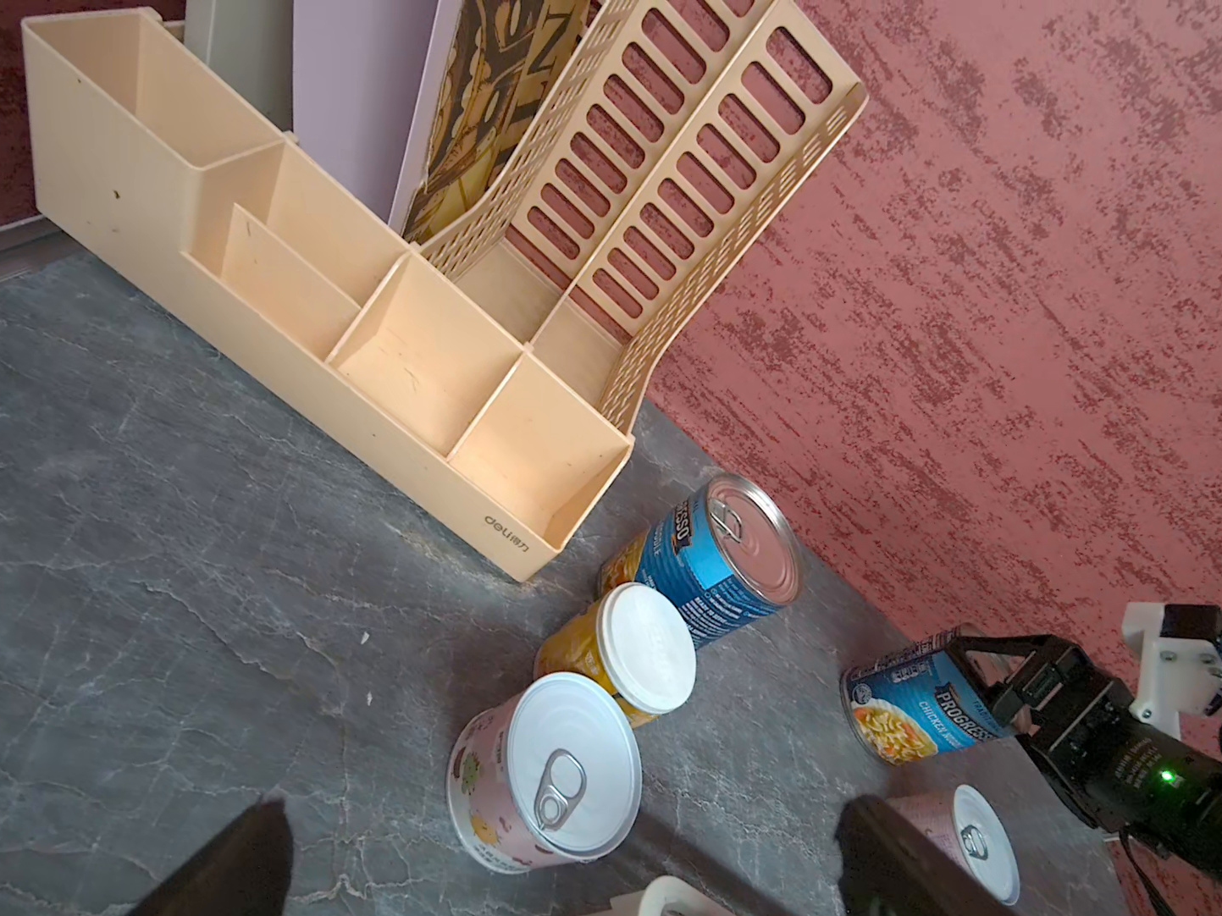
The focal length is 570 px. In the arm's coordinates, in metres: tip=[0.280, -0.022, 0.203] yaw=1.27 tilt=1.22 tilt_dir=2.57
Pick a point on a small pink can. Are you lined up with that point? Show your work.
Small pink can: pixel (544, 774)
Going straight down, the gripper lands at: (273, 915)
Gap right in the picture ≈ 0.085 m
Gap up in the picture ≈ 0.047 m
Picture right, in the arm's axes = (cos(yaw), sin(yaw)) = (cos(1.27), sin(1.27)) = (0.296, 0.955)
Picture up, in the arm's axes = (-sin(yaw), cos(yaw)) = (-0.955, 0.296)
Move = gap right * picture right + gap up * picture up = 0.085 * (0.296, 0.955) + 0.047 * (-0.955, 0.296) = (-0.020, 0.095) m
New position = tip + move = (0.280, -0.022) + (-0.020, 0.095) = (0.260, 0.073) m
Length of the move = sqrt((-0.020)^2 + 0.095^2) = 0.097 m
Lined up (within 0.02 m)? 0.097 >= 0.02, so no
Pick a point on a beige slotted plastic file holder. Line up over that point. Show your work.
Beige slotted plastic file holder: pixel (460, 372)
Going straight down, the gripper lands at: (273, 915)
Gap right in the picture ≈ 0.020 m
Gap up in the picture ≈ 0.256 m
Picture right, in the arm's axes = (cos(yaw), sin(yaw)) = (cos(1.27), sin(1.27)) = (0.296, 0.955)
Picture up, in the arm's axes = (-sin(yaw), cos(yaw)) = (-0.955, 0.296)
Move = gap right * picture right + gap up * picture up = 0.020 * (0.296, 0.955) + 0.256 * (-0.955, 0.296) = (-0.239, 0.095) m
New position = tip + move = (0.280, -0.022) + (-0.239, 0.095) = (0.041, 0.073) m
Length of the move = sqrt((-0.239)^2 + 0.095^2) = 0.257 m
Lined up before moving (within 0.02 m)? 0.257 >= 0.02, so no
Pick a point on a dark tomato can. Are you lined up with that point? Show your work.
Dark tomato can: pixel (719, 555)
Going straight down, the gripper lands at: (273, 915)
Gap right in the picture ≈ 0.168 m
Gap up in the picture ≈ 0.158 m
Picture right, in the arm's axes = (cos(yaw), sin(yaw)) = (cos(1.27), sin(1.27)) = (0.296, 0.955)
Picture up, in the arm's axes = (-sin(yaw), cos(yaw)) = (-0.955, 0.296)
Move = gap right * picture right + gap up * picture up = 0.168 * (0.296, 0.955) + 0.158 * (-0.955, 0.296) = (-0.101, 0.207) m
New position = tip + move = (0.280, -0.022) + (-0.101, 0.207) = (0.179, 0.185) m
Length of the move = sqrt((-0.101)^2 + 0.207^2) = 0.230 m
Lined up (within 0.02 m)? 0.230 >= 0.02, so no
